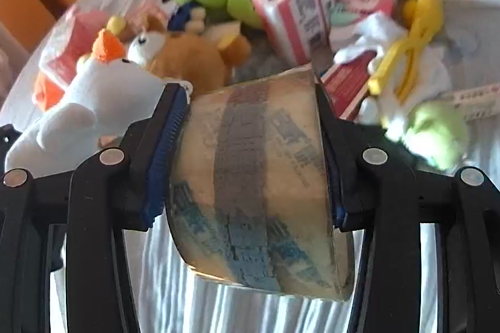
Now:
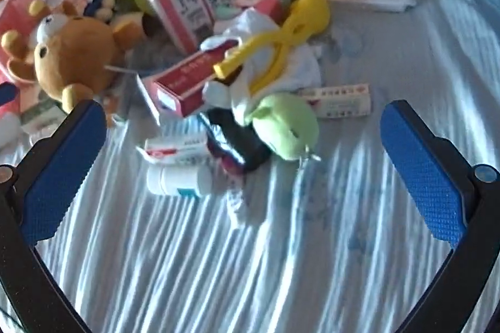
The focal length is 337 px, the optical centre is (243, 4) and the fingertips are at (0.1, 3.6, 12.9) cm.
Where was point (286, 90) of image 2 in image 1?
[430, 97]
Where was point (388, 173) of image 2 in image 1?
out of view
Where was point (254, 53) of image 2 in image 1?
[395, 62]
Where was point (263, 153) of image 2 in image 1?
[412, 166]
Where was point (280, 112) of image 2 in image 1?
[445, 123]
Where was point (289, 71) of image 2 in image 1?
[425, 77]
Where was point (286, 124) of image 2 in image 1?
[451, 134]
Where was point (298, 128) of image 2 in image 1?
[459, 136]
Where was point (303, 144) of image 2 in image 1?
[461, 152]
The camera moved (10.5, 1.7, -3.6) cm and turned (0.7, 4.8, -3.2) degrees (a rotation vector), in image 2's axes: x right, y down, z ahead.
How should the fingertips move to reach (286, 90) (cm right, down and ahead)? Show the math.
Same point in image 1: (430, 97)
Lens distortion: too large to triangulate
Estimated depth ≈ 33.3 cm
Right of the camera ≈ 4.3 cm
Down from the camera ≈ 8.7 cm
From the fingertips = (right, down, depth) − fingertips = (4.3, 8.7, 33.3) − (0.1, 3.6, 12.9) = (4.2, 5.1, 20.4) cm
Between the fingers? no
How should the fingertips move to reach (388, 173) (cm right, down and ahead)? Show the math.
Same point in image 1: out of view, so can't triangulate
Estimated depth ≈ 26.0 cm
Right of the camera ≈ 13.3 cm
Down from the camera ≈ 15.5 cm
From the fingertips = (right, down, depth) − fingertips = (13.3, 15.5, 26.0) − (0.1, 3.6, 12.9) = (13.2, 11.9, 13.1) cm
Between the fingers? no
